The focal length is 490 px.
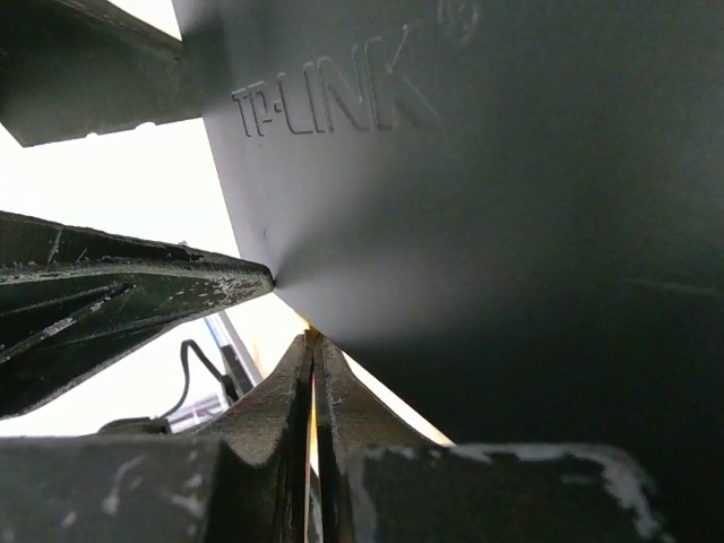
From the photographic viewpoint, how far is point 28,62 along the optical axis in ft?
0.45

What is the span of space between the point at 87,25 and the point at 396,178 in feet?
0.40

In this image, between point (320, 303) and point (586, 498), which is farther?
point (320, 303)

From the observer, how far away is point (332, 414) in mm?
85

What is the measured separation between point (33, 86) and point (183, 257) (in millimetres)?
86

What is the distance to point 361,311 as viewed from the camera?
0.290ft

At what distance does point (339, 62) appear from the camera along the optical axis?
6.4 cm

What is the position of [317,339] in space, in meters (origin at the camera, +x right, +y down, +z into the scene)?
(-0.012, 0.019, 0.133)

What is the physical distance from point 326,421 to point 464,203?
0.05 metres

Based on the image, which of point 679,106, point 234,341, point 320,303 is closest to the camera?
point 679,106

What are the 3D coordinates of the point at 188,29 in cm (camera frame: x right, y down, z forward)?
(-4.7, -6.6, 13.0)

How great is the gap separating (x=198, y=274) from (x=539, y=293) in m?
0.09

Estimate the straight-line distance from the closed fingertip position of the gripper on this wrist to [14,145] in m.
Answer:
0.51

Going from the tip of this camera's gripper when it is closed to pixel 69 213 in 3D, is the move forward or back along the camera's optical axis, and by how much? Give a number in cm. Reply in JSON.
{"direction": "forward", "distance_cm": 39.7}

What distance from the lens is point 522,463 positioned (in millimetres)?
34

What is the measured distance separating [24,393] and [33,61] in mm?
95

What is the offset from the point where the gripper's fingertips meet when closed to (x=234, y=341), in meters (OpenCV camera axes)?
(-0.109, 0.046, 0.316)

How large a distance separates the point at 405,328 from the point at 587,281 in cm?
3.6

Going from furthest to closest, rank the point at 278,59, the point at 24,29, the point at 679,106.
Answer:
the point at 24,29
the point at 278,59
the point at 679,106

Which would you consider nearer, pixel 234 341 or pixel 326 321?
pixel 326 321

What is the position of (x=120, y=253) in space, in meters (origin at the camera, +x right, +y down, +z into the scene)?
(-0.053, -0.004, 0.103)

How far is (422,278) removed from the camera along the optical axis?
65mm

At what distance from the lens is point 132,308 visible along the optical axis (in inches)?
4.68

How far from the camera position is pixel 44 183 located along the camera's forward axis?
0.52 meters

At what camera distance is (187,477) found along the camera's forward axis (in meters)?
0.03

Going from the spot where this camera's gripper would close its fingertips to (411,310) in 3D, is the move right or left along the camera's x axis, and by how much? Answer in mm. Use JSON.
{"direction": "right", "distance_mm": 22}

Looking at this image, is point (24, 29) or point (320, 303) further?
point (24, 29)
